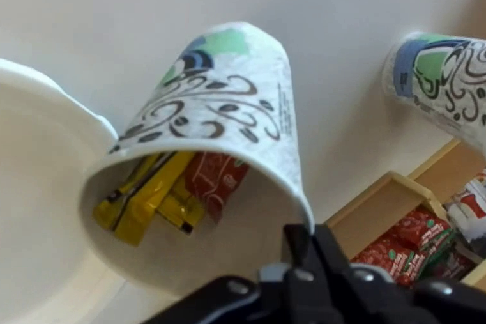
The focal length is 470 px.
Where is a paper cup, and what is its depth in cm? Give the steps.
Pixel: (453, 75)
Edges: (472, 146), (481, 40)
Size in pixels = √((481 − 472)² + (146 − 40)²) = 106 px
Real size ≈ 7.6 cm
Depth = focal length × real size ÷ size in pixels = 470 × 7.6 ÷ 106 = 33.7 cm
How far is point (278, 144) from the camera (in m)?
0.157
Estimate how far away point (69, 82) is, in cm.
27.8
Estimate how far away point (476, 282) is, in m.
0.371
